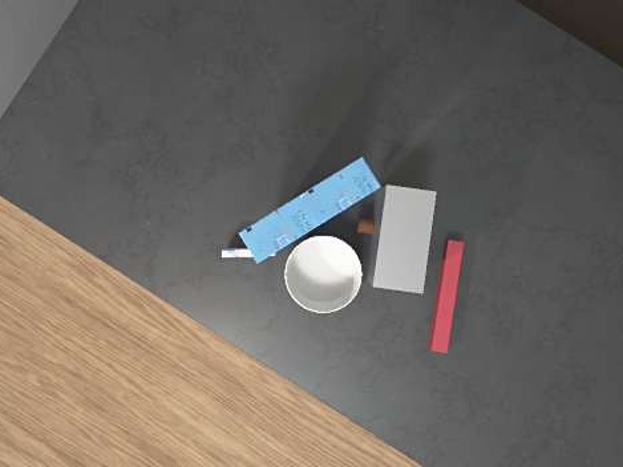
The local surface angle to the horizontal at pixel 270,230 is 0°.
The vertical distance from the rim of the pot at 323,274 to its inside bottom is 4.5 cm.
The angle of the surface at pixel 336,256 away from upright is 90°.
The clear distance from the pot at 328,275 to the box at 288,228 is 1.0 cm.
